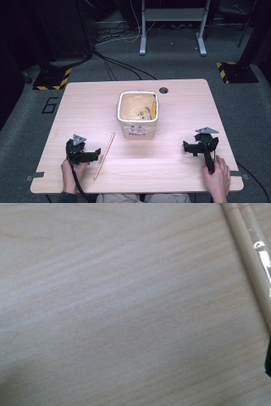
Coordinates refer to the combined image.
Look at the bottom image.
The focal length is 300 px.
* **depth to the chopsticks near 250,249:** 0.142 meters
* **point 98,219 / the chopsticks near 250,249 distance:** 0.071 meters
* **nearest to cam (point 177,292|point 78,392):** Point 78,392
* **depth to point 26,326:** 0.111 meters
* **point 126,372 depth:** 0.110 meters
